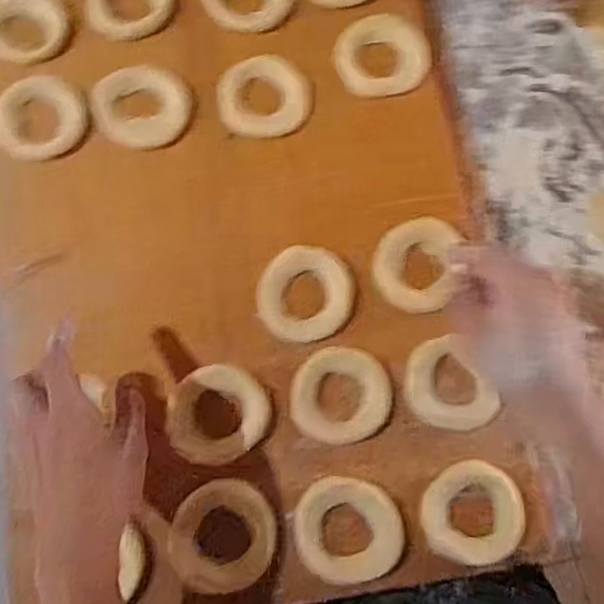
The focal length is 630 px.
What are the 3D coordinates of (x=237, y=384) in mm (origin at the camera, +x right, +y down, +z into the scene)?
(-54, 68, 528)

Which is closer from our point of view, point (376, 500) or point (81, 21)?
point (376, 500)

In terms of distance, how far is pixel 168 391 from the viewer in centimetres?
52.4

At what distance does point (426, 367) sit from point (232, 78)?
0.32 metres

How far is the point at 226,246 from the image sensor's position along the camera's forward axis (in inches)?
22.76

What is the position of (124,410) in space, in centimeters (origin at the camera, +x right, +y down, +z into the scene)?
(-12.8, 7.7, 45.8)

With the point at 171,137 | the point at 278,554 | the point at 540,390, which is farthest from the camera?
the point at 171,137

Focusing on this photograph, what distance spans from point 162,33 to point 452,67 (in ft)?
0.93

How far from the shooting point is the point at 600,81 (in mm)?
623

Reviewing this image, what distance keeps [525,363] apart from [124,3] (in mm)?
478

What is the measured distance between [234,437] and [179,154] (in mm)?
259

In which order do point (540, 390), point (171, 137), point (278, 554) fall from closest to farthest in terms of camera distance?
point (540, 390), point (278, 554), point (171, 137)

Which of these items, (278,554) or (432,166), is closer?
(278,554)

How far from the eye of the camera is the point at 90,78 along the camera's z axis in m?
0.57

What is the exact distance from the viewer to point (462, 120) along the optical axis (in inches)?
24.45

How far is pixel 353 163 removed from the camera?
59.0 centimetres

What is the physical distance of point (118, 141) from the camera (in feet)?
1.84

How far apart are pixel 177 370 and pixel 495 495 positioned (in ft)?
0.91

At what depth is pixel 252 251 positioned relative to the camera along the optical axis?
0.58 metres

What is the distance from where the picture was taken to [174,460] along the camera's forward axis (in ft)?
1.69

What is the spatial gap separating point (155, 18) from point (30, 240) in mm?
239

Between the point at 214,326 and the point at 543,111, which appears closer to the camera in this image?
the point at 214,326

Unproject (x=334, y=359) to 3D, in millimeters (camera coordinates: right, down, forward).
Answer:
(27, 47, 538)
